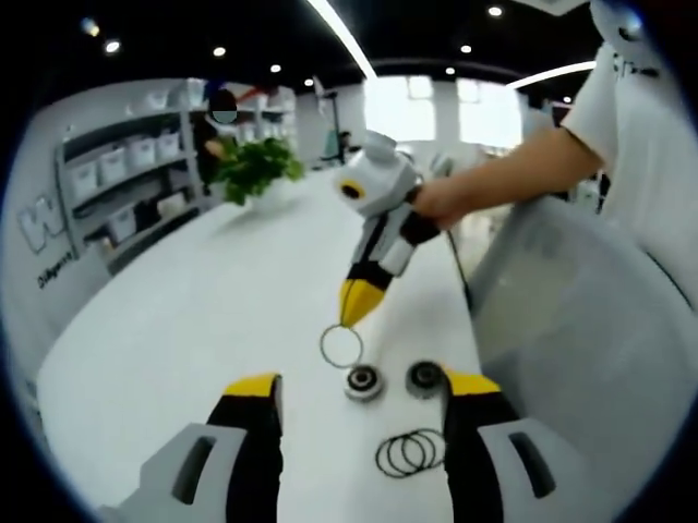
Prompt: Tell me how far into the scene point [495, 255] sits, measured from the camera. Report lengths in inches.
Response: roughly 11.8 inches

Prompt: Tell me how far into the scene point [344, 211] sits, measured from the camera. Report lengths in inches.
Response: roughly 28.5 inches

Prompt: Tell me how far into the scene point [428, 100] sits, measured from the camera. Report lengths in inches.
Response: roughly 147.2 inches

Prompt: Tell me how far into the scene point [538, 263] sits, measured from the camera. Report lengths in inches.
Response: roughly 8.5 inches

